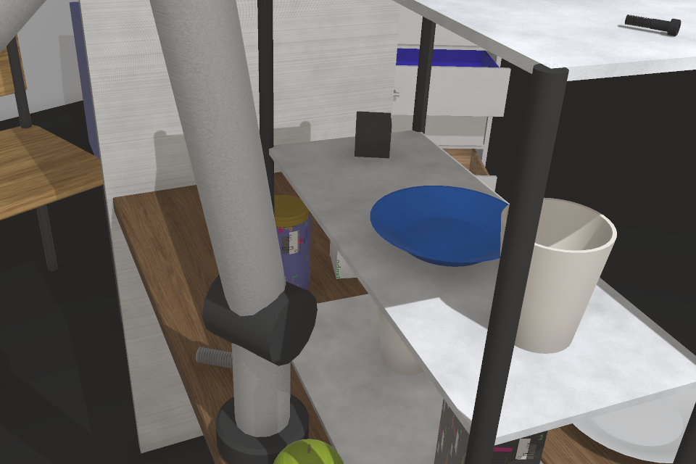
gripper aperture needed for the block near (373, 134)? In centimetres, please. 4.0 centimeters
Out of the cup near (561, 272) and the bolt near (655, 24), which one is the farther away? The cup
How far off is the cup near (561, 272) from the bolt near (655, 24)? In centimetres, please. 17.4 centimeters
Can you measure the block near (373, 134) to the plate near (441, 224)? In centimetres, please. 17.8 centimeters
